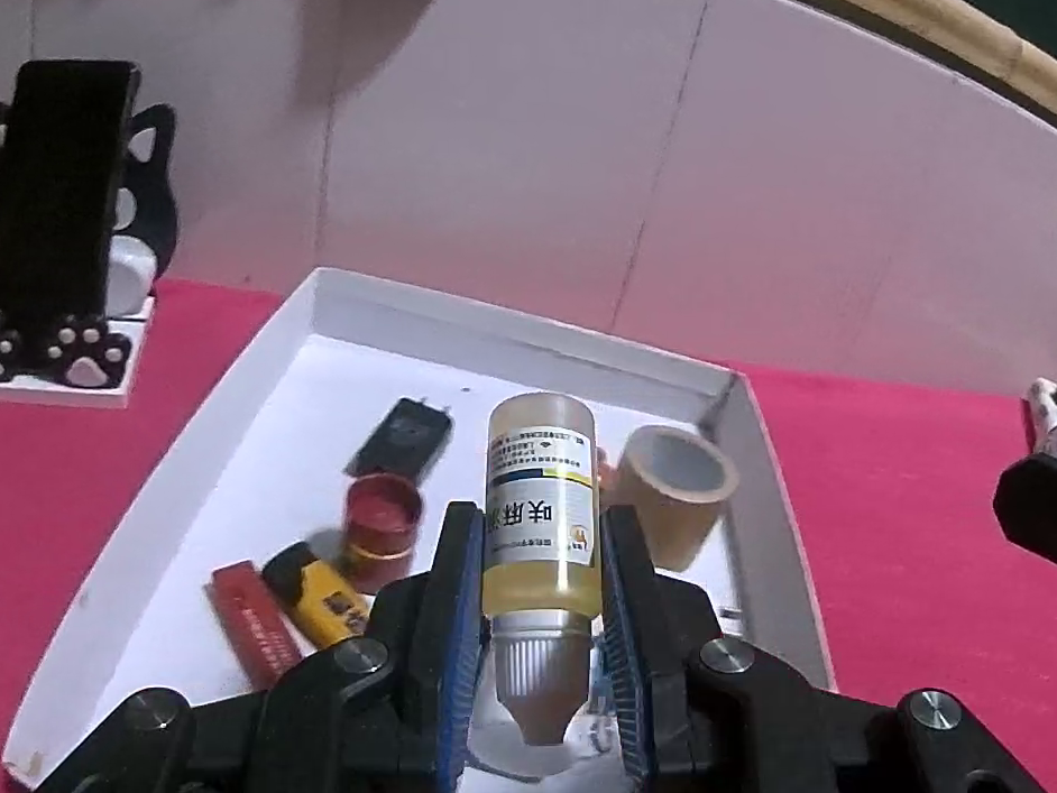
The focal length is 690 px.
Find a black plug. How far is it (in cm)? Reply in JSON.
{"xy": [403, 438], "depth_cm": 30.0}
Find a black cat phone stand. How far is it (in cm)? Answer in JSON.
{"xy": [67, 234], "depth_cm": 27.3}
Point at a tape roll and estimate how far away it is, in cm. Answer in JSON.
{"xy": [672, 494], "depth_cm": 27.0}
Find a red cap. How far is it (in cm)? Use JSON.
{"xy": [384, 513], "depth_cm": 24.1}
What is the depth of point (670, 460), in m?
0.294
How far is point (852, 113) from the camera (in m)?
0.369
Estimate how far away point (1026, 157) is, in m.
0.399
